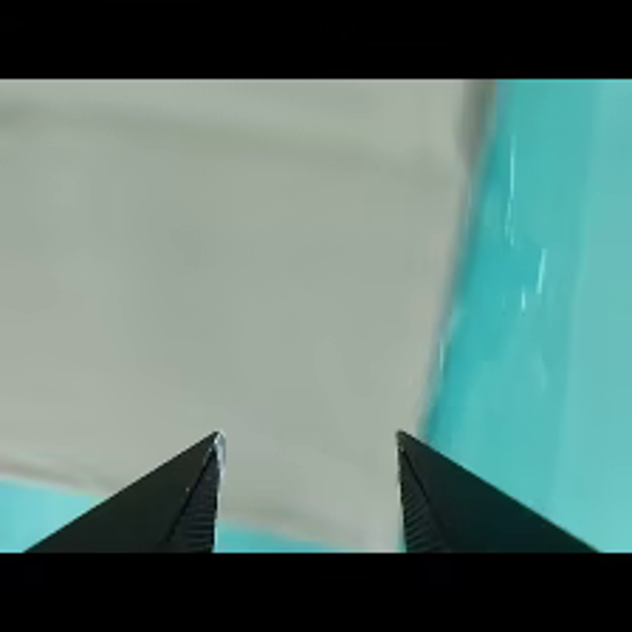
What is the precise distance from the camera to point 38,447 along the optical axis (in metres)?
0.43

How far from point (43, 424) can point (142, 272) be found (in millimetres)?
130

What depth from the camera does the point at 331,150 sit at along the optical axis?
0.34 metres

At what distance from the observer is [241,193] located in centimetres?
36.0

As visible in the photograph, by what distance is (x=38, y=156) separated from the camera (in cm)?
38.1

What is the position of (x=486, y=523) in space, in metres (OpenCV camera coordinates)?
(0.037, 0.030, 0.113)

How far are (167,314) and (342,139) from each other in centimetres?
14.2

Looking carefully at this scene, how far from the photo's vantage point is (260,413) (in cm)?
39.2

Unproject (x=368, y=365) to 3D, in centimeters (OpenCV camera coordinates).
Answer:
(5.4, 0.8, 36.9)

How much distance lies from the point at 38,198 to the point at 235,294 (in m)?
0.13

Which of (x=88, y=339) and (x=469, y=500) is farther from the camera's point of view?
(x=88, y=339)

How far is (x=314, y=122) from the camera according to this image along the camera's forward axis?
343 millimetres

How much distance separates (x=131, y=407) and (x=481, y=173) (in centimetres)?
24.7

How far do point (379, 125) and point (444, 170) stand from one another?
4.1 cm

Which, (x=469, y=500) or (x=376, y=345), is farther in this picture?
(x=376, y=345)

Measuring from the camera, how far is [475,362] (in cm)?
35.7

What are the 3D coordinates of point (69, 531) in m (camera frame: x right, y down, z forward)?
(-0.036, 0.032, 0.113)

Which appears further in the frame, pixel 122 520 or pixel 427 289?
pixel 427 289

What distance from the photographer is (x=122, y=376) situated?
0.41m

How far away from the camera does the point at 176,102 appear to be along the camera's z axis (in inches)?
14.08

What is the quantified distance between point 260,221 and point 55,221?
127 mm
